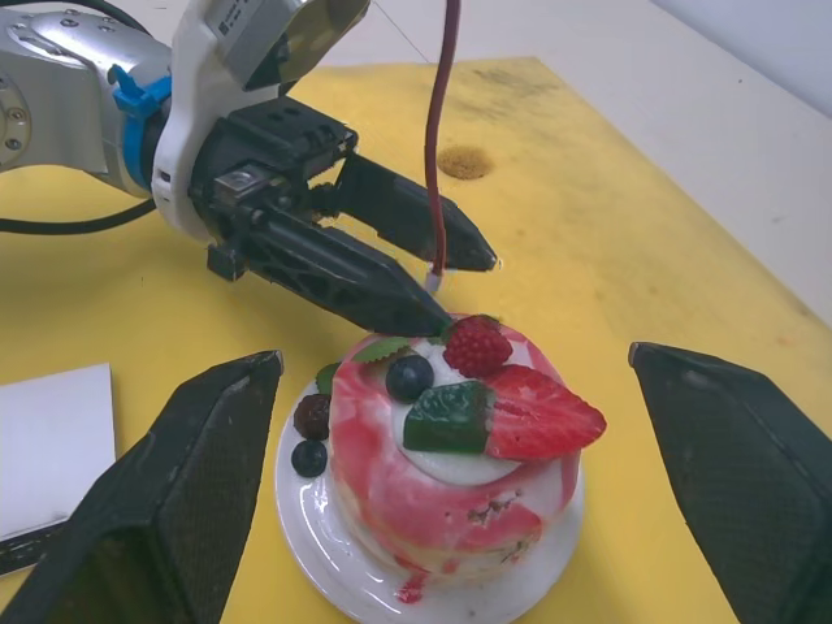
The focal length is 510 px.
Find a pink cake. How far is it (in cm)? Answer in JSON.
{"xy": [446, 516], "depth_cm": 14.2}
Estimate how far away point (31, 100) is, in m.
0.189
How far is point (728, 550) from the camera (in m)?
0.072
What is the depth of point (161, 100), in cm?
18.9
